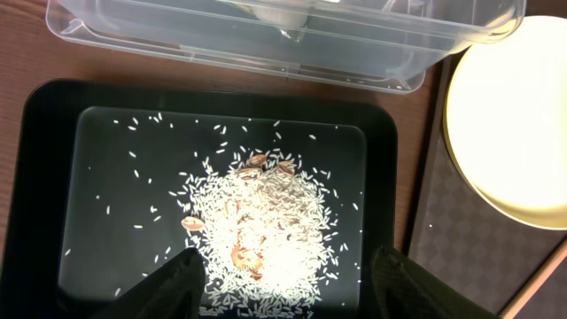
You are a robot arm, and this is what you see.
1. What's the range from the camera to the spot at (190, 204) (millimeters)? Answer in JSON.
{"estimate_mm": 239}
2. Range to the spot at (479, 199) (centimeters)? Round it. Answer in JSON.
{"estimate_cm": 25}
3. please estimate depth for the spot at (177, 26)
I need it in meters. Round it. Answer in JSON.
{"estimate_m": 0.21}
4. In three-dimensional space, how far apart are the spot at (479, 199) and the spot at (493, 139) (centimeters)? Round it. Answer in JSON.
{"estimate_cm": 6}
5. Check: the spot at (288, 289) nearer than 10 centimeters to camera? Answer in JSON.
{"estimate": false}
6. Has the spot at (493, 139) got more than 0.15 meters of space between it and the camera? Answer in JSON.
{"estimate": true}
